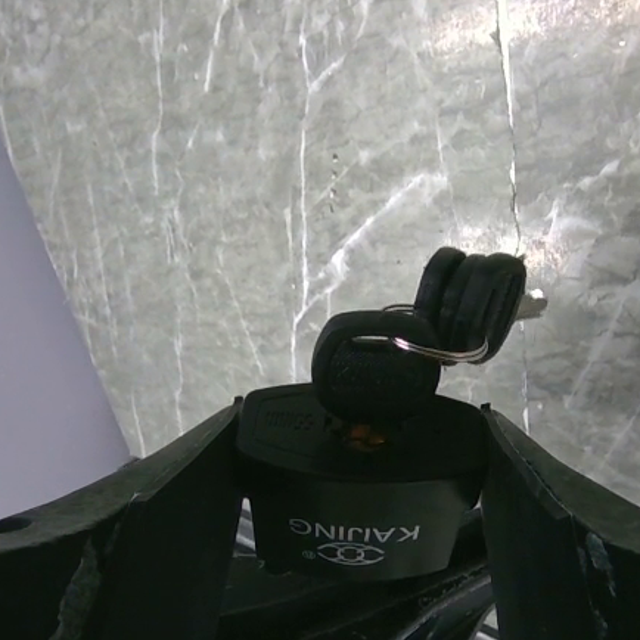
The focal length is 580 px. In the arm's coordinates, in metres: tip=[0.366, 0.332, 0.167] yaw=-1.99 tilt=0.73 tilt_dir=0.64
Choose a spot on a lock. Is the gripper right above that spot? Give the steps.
Lock: at (354, 502)
Going straight down, the gripper lands at: (584, 248)
Gap right in the image ≈ 0.020 m (as if seen from straight overhead; perspective puts the point's pixel left of the landing spot)
Gap up in the image ≈ 0.002 m
Image right, in the arm's axes = (cos(yaw), sin(yaw)) = (cos(-1.99), sin(-1.99)) = (-0.407, -0.913)
Image up, in the arm's axes = (-sin(yaw), cos(yaw)) = (0.913, -0.407)
Move = gap right × image right + gap up × image up = 0.020 × (-0.407, -0.913) + 0.002 × (0.913, -0.407) = (-0.006, -0.019) m
Goal = tip + move = (0.366, 0.332) + (-0.006, -0.019) = (0.360, 0.313) m
Length of the move = √((-0.006)² + (-0.019)²) = 0.01992 m
Lined up (within 0.02 m)? 0.01992 < 0.02, so yes
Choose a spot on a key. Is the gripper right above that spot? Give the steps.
Key: at (367, 381)
Going straight down, the gripper lands at: (584, 248)
Gap right in the image ≈ 0.014 m (as if seen from straight overhead; perspective puts the point's pixel left of the landing spot)
Gap up in the image ≈ 0.024 m (as if seen from straight overhead; perspective puts the point's pixel below the landing spot)
Image right, in the arm's axes = (cos(yaw), sin(yaw)) = (cos(-1.99), sin(-1.99)) = (-0.407, -0.913)
Image up, in the arm's axes = (-sin(yaw), cos(yaw)) = (0.913, -0.407)
Move = gap right × image right + gap up × image up = 0.014 × (-0.407, -0.913) + 0.024 × (0.913, -0.407) = (0.016, -0.023) m
Goal = tip + move = (0.366, 0.332) + (0.016, -0.023) = (0.382, 0.309) m
Length of the move = √(0.016² + (-0.023)²) = 0.028 m
Lined up (within 0.02 m)? 0.028 ≥ 0.02, so no
